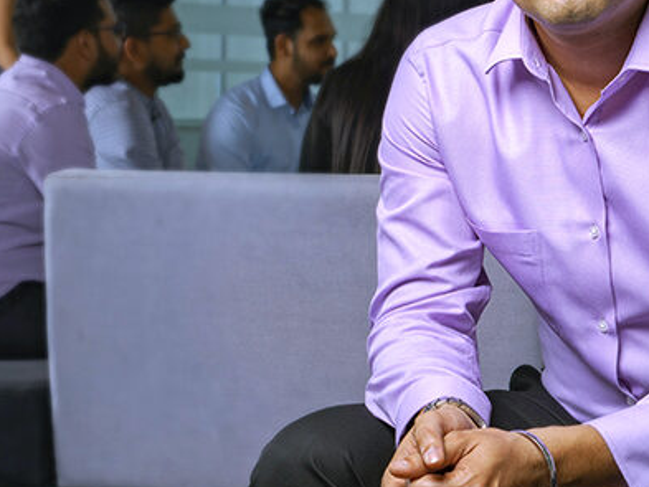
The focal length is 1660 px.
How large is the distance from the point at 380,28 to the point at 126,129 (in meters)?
1.50

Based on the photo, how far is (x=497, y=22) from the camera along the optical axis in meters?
1.78

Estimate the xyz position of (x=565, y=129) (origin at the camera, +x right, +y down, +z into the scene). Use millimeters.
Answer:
(247, -117, 1700)

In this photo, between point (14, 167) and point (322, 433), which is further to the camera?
point (14, 167)

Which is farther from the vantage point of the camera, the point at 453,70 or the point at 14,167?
the point at 14,167

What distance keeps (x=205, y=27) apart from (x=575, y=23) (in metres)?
4.29

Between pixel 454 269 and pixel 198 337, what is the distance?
923mm

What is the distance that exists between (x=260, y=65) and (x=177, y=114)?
392 millimetres

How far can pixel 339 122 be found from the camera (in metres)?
2.88

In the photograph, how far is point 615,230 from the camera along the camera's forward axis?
1.68 m

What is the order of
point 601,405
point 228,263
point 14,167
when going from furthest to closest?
point 14,167 > point 228,263 > point 601,405

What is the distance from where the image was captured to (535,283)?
174cm

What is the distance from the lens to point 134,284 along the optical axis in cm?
265

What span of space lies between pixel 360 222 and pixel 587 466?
3.42 feet

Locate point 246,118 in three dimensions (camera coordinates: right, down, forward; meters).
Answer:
(-0.22, -0.36, 4.76)

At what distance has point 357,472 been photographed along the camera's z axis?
159 cm

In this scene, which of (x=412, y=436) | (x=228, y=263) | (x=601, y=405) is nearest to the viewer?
(x=412, y=436)

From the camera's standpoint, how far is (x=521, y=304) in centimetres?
248

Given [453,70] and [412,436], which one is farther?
[453,70]

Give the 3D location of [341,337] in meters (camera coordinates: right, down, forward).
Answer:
(0.03, 0.14, 2.55)

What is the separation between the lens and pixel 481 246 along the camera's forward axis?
1.78 metres

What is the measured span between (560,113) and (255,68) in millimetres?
4296

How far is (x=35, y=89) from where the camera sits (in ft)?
10.6
